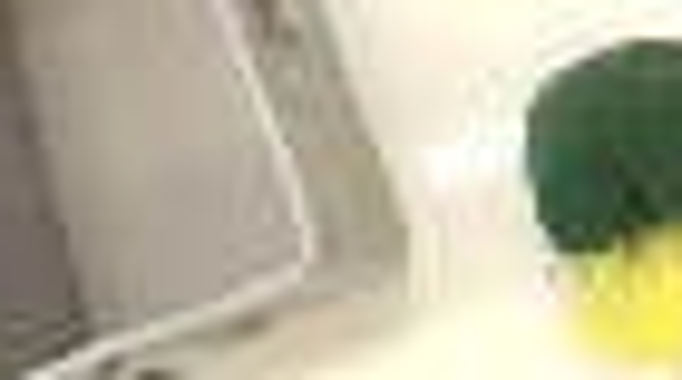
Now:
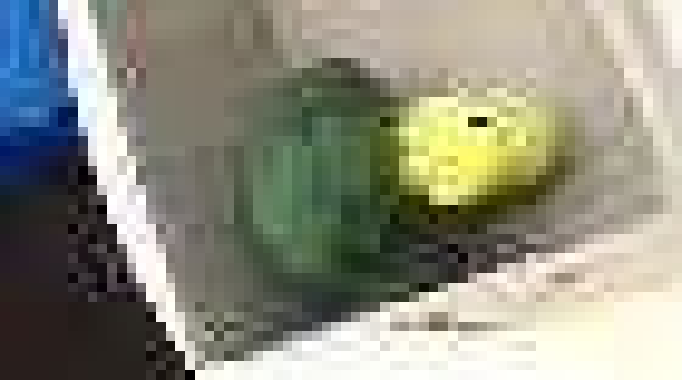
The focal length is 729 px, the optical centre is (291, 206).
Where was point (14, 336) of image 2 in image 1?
out of view
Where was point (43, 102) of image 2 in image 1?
out of view
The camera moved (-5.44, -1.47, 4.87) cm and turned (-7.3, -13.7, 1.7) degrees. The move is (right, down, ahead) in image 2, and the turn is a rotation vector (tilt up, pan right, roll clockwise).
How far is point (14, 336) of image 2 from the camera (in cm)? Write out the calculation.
Match in image 1: out of view, so can't triangulate
Estimated depth ≈ 208.3 cm
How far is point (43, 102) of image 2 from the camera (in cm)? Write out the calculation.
Match in image 1: out of view, so can't triangulate
Estimated depth ≈ 112.2 cm
